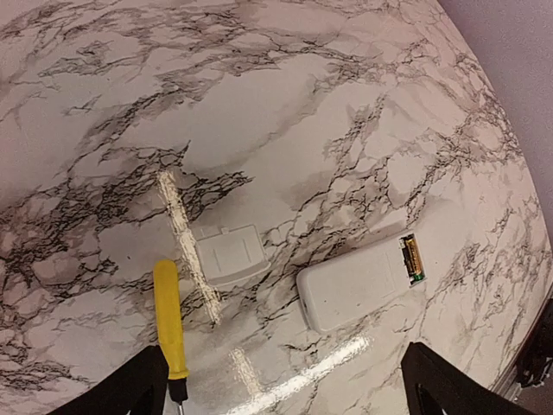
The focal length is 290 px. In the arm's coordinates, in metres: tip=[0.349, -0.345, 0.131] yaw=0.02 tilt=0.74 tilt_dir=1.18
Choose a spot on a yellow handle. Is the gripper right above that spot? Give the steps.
Yellow handle: pixel (166, 274)
Going straight down, the gripper lands at: (230, 324)
Error right in the picture ≈ -0.046 m
Error up in the picture ≈ 0.035 m
Picture right, in the arm's axes = (cos(yaw), sin(yaw)) = (cos(0.02), sin(0.02)) = (1.000, 0.020)
Picture up, in the arm's axes = (-sin(yaw), cos(yaw)) = (-0.020, 1.000)
Move = error right · picture right + error up · picture up = -0.046 · (1.000, 0.020) + 0.035 · (-0.020, 1.000) = (-0.047, 0.034) m
New position = tip + move = (0.349, -0.345) + (-0.047, 0.034) = (0.302, -0.311) m
Length of the move = √((-0.047)² + 0.034²) = 0.058 m
Lined up (within 0.02 m)? 0.058 ≥ 0.02, so no
